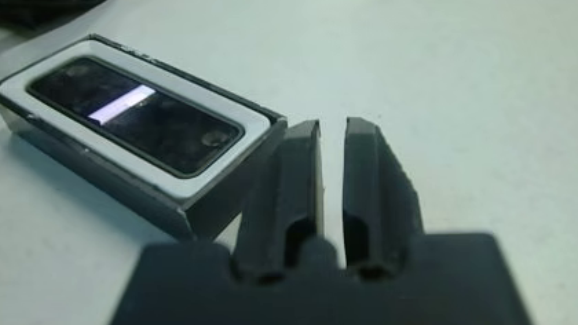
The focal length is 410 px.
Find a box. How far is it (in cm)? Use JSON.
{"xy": [193, 205], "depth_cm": 11.6}
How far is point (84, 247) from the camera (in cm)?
12.9
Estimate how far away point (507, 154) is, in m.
0.159
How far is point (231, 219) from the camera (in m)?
0.136
